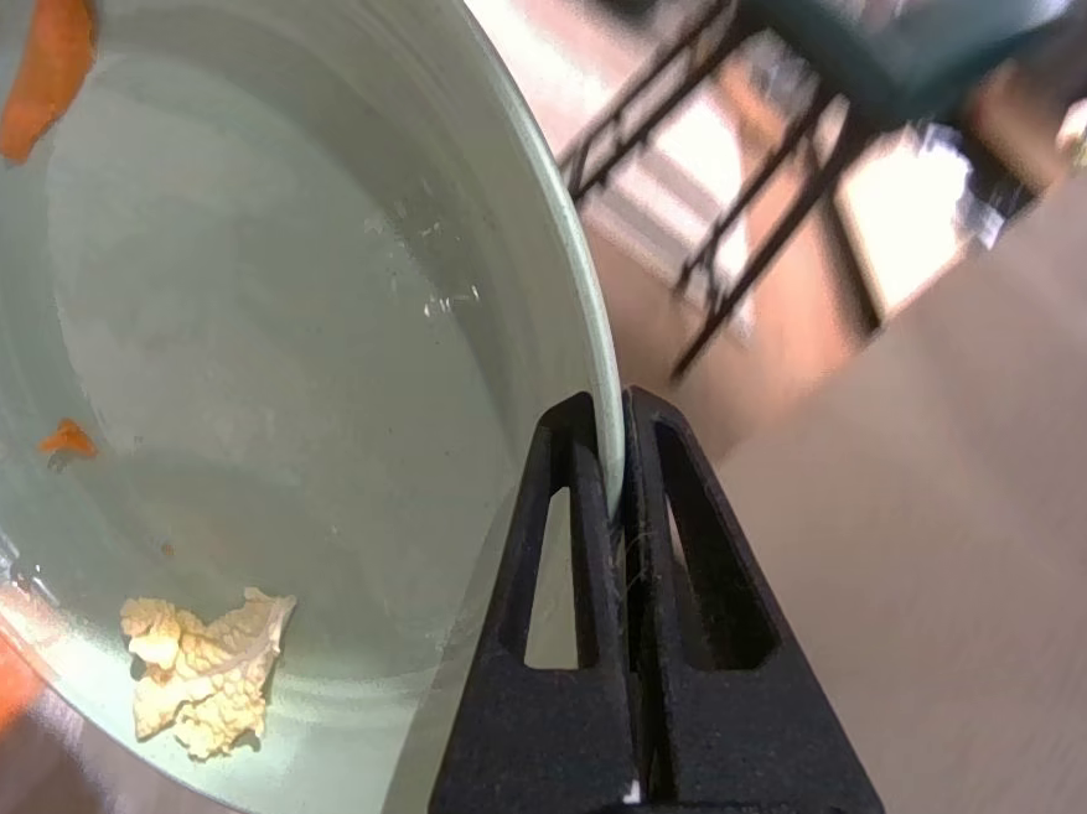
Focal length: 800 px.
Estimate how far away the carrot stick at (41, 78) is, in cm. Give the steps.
Actual size ≈ 1.3 cm
Edges: (18, 71), (79, 90)
Size in the image = √((79 − 18)² + (90 − 71)²) = 64 px
Distance = focal length × actual size / size in the image = 800 × 1.3 / 64 = 16.2 cm
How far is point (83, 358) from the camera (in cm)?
20.0
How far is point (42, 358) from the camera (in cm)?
20.1
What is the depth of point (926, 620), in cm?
47.5
